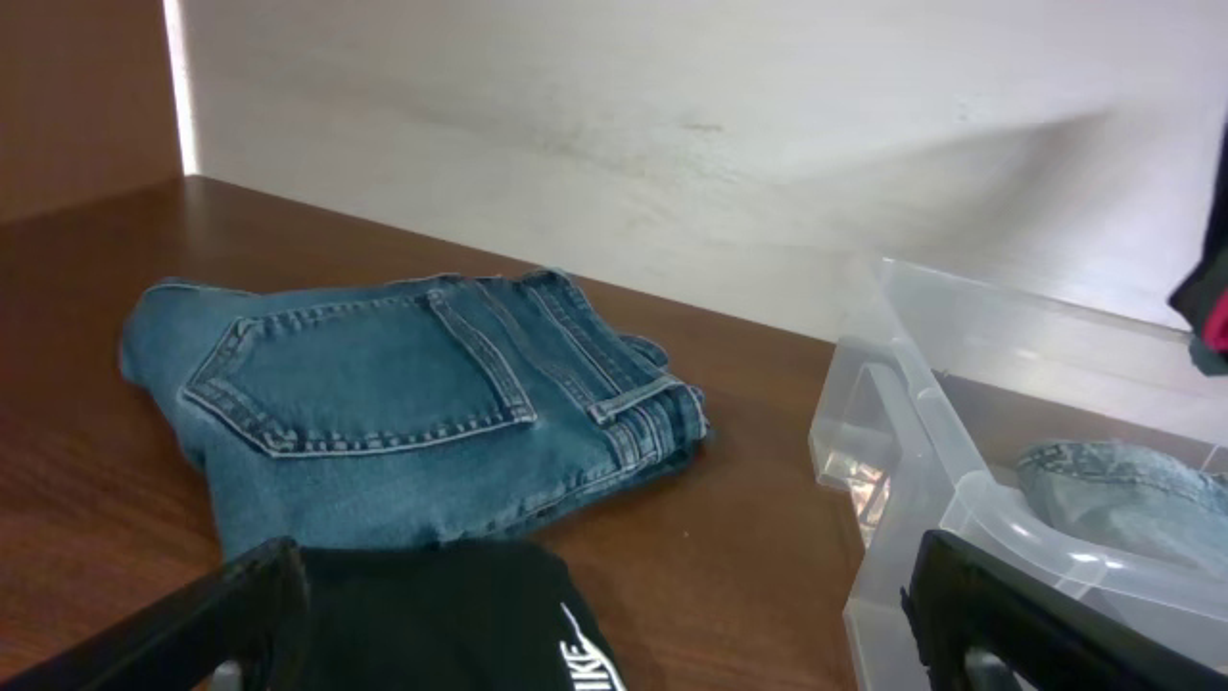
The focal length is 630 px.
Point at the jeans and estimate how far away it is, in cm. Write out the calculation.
Pixel: (407, 413)
Edge pixels: (167, 418), (702, 407)
Apparent size = √((702 - 167)² + (418 - 407)²) = 535 px
Actual size ≈ 28.1 cm
Distance = focal length · actual size / apparent size = 630 · 28.1 / 535 = 33.1 cm
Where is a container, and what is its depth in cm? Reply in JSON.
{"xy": [983, 371], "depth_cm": 42.6}
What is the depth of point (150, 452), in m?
0.330
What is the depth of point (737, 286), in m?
0.616
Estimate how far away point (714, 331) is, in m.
0.592
